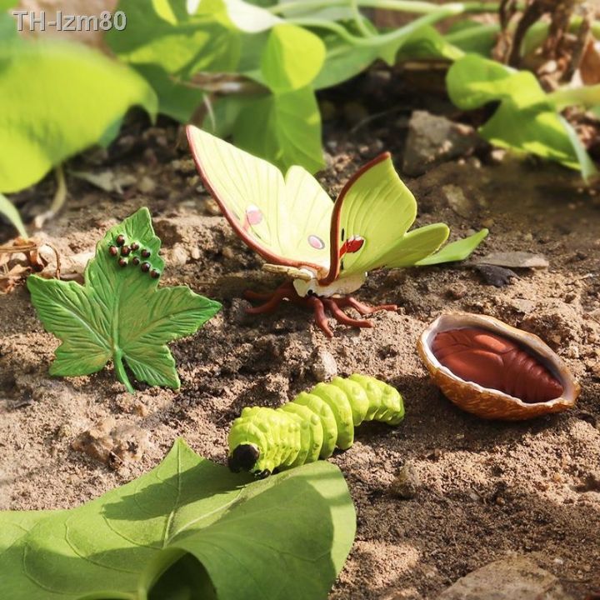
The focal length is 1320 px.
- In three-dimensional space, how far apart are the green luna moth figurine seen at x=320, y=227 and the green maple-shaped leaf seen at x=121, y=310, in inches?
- 3.4 inches
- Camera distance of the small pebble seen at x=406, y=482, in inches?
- 16.4 inches
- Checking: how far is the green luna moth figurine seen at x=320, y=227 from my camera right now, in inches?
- 19.2 inches
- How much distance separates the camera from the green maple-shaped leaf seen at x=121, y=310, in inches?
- 17.5 inches
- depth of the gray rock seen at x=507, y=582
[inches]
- 14.7 inches
